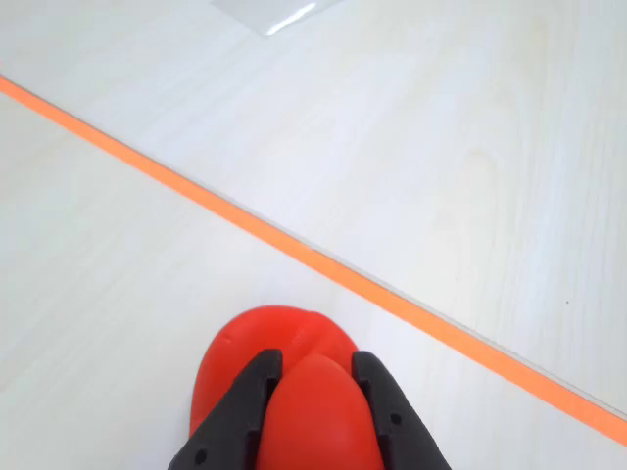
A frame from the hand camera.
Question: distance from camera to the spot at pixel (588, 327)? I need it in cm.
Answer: 14.2

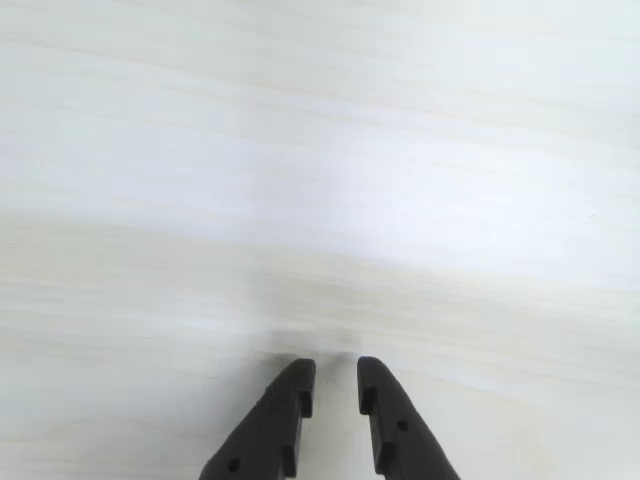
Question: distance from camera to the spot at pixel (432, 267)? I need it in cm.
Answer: 13.3

